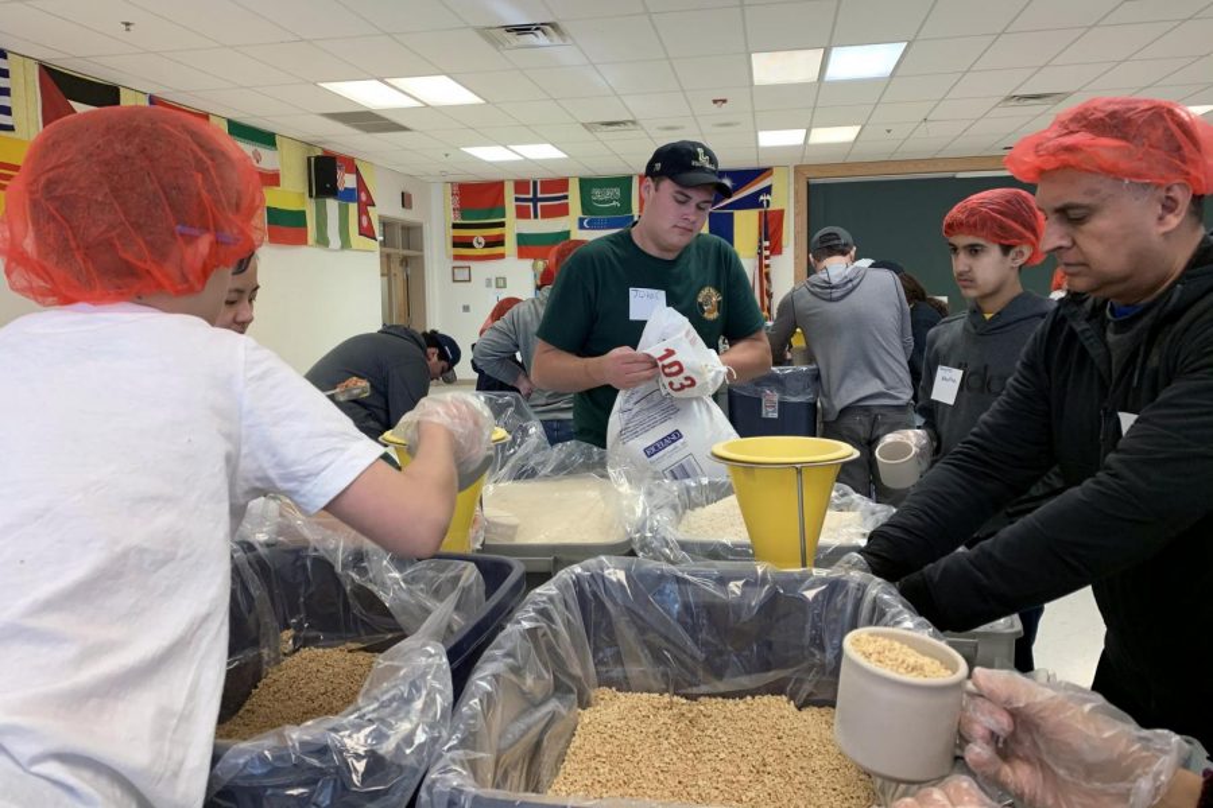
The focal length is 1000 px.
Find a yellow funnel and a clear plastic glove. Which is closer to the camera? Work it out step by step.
Yellow funnel: pixel (783, 492), depth: about 153.6 cm
Clear plastic glove: pixel (460, 428), depth: about 132.5 cm
Depths: 132.5 < 153.6
Closer to the camera: clear plastic glove
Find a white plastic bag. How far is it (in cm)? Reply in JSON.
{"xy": [671, 406], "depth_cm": 218.8}
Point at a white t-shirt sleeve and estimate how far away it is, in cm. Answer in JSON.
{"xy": [294, 436], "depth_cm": 110.1}
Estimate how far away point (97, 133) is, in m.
1.11
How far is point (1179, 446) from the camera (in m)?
1.23
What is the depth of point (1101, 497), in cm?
125.6
